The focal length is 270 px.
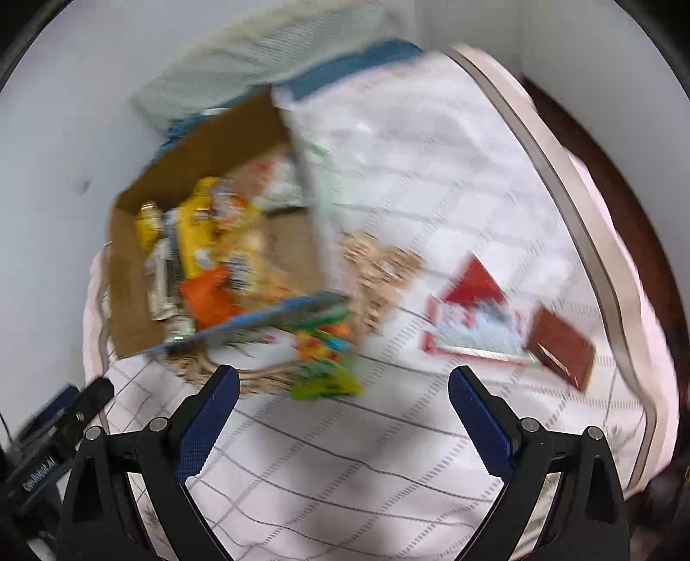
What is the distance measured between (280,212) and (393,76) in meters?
0.24

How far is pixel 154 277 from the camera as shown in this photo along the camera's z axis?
329mm

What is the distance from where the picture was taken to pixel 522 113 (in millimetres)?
221

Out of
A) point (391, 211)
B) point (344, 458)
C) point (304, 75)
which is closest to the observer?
point (344, 458)

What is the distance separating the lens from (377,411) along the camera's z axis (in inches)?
8.90

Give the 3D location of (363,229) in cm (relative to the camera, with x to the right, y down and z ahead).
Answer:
(2.1, -7.0, 29.7)

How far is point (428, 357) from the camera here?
23.4 cm

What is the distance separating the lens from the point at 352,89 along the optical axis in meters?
0.29

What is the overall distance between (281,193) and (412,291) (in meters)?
0.18

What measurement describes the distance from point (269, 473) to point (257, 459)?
0.75 inches

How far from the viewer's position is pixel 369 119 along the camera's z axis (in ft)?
0.95

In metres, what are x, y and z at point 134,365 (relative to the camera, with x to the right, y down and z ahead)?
(-0.353, 0.125, 0.331)

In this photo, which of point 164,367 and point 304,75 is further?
point 304,75

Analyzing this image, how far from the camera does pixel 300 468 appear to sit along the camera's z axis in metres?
0.21

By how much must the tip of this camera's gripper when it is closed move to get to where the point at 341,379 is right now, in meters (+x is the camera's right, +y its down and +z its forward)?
(-0.004, 0.049, 0.122)

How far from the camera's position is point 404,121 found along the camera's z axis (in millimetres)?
275

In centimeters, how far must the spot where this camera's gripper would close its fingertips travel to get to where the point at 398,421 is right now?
12.7

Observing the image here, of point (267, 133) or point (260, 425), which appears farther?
point (267, 133)

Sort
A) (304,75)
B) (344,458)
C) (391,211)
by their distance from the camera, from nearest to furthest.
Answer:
(344,458) → (391,211) → (304,75)

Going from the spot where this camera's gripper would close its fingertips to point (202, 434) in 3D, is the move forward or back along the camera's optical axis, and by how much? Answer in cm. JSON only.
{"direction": "back", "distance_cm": 6.0}

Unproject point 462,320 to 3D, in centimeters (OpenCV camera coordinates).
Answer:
(11.4, 2.8, 23.8)

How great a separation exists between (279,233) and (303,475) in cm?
27.1

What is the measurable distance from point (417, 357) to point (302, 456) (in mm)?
145

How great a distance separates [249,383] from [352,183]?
0.859ft

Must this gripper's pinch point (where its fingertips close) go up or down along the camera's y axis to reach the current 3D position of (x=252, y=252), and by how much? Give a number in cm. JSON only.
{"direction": "up", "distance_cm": 7.8}

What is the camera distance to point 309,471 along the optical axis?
0.677ft

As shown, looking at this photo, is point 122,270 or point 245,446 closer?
point 245,446
